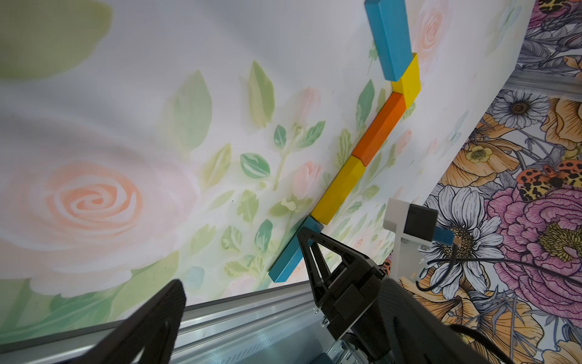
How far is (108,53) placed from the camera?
0.093m

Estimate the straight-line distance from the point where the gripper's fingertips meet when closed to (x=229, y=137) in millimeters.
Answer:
101

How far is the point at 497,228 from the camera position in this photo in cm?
60.9

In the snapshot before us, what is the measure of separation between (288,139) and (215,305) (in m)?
0.195

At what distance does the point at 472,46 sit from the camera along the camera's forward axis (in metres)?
0.330

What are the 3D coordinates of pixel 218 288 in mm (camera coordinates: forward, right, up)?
(218, -72, -113)

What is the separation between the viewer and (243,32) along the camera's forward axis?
0.122m

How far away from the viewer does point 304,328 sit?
436 millimetres

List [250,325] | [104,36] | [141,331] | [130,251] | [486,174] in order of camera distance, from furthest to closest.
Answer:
[486,174] > [250,325] > [130,251] > [104,36] > [141,331]

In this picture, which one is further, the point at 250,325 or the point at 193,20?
the point at 250,325

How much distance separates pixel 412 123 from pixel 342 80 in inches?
7.96

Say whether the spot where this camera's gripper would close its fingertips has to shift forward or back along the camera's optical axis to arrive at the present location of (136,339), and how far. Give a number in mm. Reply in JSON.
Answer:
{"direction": "back", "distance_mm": 31}

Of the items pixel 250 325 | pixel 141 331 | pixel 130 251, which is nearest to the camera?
pixel 141 331

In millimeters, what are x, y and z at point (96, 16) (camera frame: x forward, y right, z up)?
(86, -80, 63)

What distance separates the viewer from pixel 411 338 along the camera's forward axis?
81mm

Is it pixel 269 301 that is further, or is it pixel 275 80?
pixel 269 301

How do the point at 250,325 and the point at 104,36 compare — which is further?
the point at 250,325

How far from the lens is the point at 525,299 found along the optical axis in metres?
0.547

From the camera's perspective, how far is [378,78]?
0.716ft

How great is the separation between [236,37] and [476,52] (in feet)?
1.466

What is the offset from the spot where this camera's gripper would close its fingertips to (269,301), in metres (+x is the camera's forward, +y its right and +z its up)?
(0.198, -0.022, -0.118)

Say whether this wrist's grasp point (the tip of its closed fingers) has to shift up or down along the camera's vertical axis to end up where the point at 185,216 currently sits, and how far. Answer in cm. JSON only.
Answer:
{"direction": "up", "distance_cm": 2.2}

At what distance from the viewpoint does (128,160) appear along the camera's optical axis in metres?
0.116

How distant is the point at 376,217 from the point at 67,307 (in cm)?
42.3

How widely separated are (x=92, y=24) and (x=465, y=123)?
0.691m

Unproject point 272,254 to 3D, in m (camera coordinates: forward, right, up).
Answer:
(0.247, -0.016, -0.089)

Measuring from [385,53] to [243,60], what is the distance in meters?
0.148
